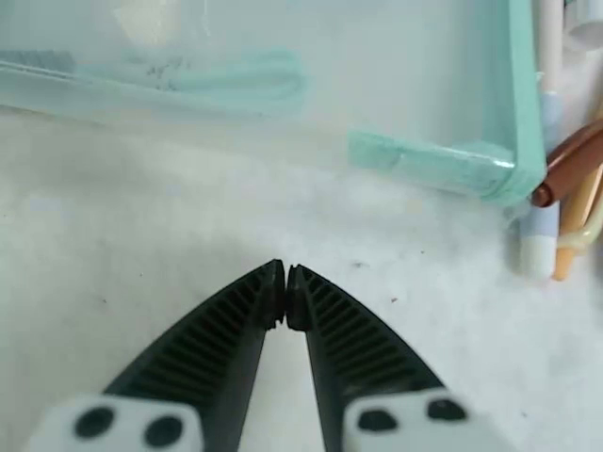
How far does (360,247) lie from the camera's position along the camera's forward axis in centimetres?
18.5

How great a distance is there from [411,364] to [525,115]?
0.453ft

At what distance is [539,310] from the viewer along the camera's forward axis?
0.589 ft

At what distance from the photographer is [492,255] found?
18.7cm

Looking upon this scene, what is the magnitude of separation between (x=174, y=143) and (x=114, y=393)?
13.2 cm

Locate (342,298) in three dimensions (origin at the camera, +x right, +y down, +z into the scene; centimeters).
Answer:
(0.9, 2.1, 12.0)

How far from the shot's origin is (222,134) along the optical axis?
186mm

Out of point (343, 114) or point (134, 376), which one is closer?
point (134, 376)

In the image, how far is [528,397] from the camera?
0.555ft

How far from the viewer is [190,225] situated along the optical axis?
18.4 cm

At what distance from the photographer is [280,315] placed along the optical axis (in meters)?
0.134

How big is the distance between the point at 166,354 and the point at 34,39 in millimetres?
176

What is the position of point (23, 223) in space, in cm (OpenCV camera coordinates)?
(-12.2, -0.1, 18.0)

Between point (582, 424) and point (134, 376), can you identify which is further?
point (582, 424)

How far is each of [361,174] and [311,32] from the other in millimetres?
75

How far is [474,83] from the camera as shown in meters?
0.207

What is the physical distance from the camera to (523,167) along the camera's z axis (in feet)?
0.573

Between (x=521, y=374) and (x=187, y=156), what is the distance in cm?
16.8

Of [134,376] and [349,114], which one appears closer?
[134,376]

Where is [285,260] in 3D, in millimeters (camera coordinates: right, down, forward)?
(-11, 15, 182)

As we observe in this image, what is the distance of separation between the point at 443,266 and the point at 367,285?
3.4 cm
